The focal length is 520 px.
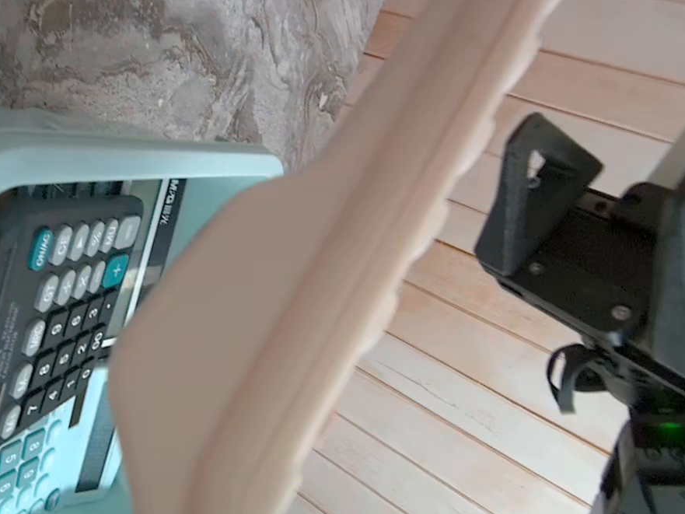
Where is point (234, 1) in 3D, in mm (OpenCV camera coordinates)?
(-90, -194, 421)

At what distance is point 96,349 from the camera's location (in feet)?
0.89

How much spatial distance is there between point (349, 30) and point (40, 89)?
1.436 ft

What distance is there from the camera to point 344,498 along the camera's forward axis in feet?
2.70

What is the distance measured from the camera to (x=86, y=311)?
24.1 centimetres

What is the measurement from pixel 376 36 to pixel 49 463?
653mm

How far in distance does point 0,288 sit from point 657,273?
0.23 meters

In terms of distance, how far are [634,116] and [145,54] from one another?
56.9cm

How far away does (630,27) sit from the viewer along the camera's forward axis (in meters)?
0.69

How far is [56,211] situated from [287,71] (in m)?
0.40

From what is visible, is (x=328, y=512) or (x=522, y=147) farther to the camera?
(x=328, y=512)

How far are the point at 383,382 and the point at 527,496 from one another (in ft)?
0.69

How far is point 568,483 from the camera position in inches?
29.33

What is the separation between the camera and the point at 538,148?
0.24m

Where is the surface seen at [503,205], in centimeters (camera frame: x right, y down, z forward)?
(6.3, -2.0, 25.0)

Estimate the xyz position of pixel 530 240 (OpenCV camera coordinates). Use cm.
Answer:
(8.2, -0.7, 28.1)

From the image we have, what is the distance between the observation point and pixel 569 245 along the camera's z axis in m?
0.29

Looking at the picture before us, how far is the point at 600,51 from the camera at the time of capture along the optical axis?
706mm

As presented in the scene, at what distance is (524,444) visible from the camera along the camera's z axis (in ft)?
2.48
